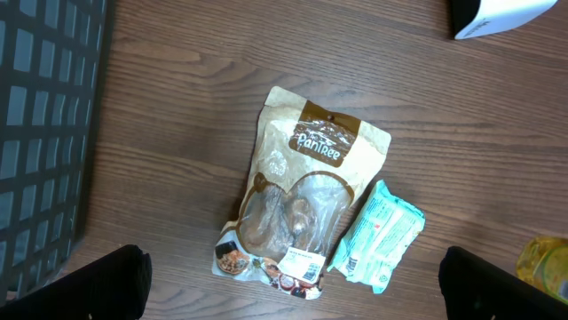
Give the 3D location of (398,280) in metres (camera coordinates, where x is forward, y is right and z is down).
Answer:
(0.377, 0.148, 0.157)

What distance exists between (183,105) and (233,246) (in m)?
0.173

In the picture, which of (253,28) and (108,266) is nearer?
(108,266)

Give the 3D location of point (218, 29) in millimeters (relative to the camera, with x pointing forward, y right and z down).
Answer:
(331, -78, -151)

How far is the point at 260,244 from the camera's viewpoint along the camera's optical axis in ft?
1.054

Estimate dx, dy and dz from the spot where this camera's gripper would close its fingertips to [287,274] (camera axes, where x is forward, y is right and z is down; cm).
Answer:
(23.9, 0.2, 9.7)

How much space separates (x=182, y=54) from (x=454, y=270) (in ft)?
1.103

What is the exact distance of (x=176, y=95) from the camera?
0.334 m

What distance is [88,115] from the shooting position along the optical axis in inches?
11.35

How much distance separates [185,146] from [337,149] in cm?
17.9

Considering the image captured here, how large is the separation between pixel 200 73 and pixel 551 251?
0.406m

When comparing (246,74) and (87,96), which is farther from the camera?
(246,74)

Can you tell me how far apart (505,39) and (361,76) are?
0.626ft

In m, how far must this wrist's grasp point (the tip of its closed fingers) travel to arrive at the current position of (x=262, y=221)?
0.226

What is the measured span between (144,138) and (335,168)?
0.227 meters

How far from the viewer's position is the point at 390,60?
0.350 metres

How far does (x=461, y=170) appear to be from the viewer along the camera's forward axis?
369 millimetres

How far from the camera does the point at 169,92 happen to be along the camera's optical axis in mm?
334

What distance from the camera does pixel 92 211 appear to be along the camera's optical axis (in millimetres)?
340

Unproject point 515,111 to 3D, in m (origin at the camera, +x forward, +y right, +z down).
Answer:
(0.368, 0.296, -0.064)

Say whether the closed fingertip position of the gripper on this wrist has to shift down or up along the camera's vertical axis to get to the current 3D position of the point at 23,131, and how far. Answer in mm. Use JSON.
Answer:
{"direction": "up", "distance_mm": 55}

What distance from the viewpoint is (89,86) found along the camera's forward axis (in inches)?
10.89

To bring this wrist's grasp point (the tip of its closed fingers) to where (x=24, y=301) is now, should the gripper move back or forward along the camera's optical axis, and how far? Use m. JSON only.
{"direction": "back", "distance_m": 0.036}

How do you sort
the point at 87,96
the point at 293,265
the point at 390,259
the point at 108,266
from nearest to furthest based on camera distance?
the point at 108,266
the point at 87,96
the point at 293,265
the point at 390,259

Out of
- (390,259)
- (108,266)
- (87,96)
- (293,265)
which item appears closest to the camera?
(108,266)

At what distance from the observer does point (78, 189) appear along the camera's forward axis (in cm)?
29.8

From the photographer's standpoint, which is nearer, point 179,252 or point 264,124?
point 264,124
